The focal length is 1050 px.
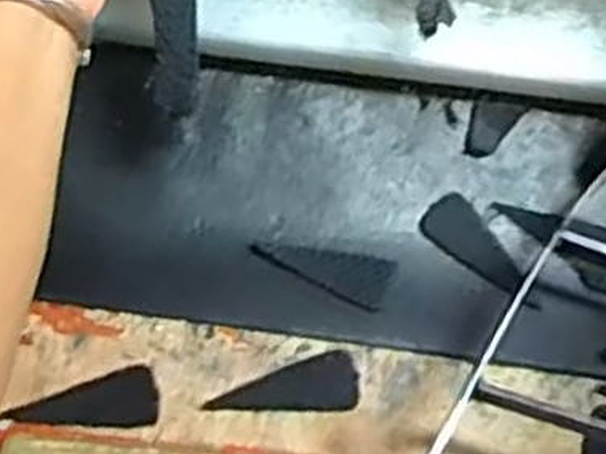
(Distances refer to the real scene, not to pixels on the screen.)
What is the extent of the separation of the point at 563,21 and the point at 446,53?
0.193ft

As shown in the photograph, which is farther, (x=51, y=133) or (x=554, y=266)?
(x=554, y=266)

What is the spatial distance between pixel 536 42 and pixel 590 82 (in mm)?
33

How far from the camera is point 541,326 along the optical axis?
1.693 ft

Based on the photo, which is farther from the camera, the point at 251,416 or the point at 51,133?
the point at 251,416

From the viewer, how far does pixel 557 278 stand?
52.8cm

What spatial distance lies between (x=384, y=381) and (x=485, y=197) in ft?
0.355

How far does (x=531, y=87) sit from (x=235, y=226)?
0.162 m

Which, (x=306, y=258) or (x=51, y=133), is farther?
(x=306, y=258)

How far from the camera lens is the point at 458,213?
0.533 meters

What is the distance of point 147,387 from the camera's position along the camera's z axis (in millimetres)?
494

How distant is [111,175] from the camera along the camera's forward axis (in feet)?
1.694

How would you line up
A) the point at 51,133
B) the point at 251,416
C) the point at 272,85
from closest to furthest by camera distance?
the point at 51,133 → the point at 251,416 → the point at 272,85

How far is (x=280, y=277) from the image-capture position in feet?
1.691

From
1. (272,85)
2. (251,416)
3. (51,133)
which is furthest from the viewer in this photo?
(272,85)

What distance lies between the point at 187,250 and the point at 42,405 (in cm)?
10.1

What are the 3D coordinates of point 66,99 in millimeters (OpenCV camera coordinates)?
(-101, -54, 438)

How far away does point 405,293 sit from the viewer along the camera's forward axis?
512 millimetres

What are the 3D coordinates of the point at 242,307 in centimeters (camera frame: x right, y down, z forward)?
(-2.9, 3.9, 50.7)

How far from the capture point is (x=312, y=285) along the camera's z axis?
51.4 centimetres

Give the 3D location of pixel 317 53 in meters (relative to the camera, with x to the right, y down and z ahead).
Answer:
(0.007, -0.087, 0.521)

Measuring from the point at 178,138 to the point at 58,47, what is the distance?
0.106 meters

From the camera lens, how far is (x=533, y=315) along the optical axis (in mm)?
519
